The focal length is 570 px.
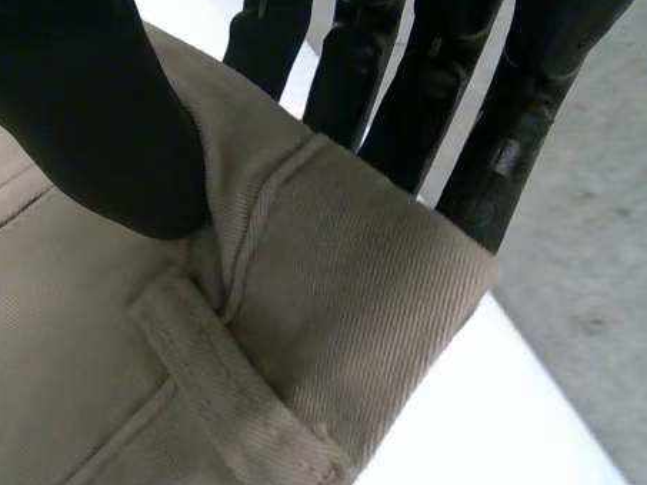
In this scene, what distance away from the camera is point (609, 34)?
59.8 cm

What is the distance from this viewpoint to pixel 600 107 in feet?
1.99

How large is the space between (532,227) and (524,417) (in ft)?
0.71

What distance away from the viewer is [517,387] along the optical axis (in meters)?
0.58

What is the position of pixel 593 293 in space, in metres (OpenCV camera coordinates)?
(0.288, 0.055, 0.617)

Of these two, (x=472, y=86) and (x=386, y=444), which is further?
(x=472, y=86)

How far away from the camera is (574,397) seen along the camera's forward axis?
631mm

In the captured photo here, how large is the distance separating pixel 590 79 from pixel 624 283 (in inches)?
8.53

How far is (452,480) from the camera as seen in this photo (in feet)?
1.38

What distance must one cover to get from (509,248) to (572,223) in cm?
7.5

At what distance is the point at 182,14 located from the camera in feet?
2.12

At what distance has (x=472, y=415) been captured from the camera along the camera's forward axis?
0.49 metres

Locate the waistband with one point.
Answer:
(307,305)

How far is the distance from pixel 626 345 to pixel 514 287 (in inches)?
5.05

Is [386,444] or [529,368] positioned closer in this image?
[386,444]

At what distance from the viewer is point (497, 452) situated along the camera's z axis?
0.48m

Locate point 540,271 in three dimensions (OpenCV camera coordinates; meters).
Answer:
(0.245, 0.034, 0.651)
